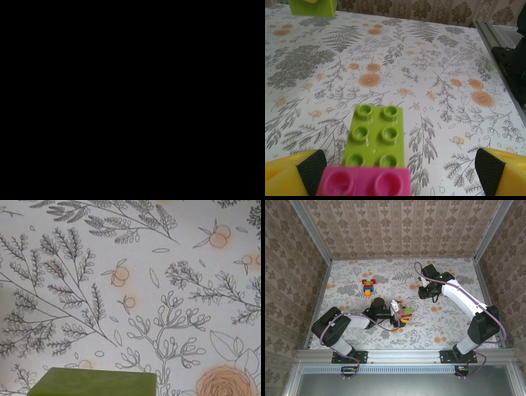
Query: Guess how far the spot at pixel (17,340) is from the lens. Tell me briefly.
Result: Roughly 24.1 cm.
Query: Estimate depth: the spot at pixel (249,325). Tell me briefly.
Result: Close to 24.0 cm.
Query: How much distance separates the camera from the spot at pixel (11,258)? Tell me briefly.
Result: Around 23.6 cm.
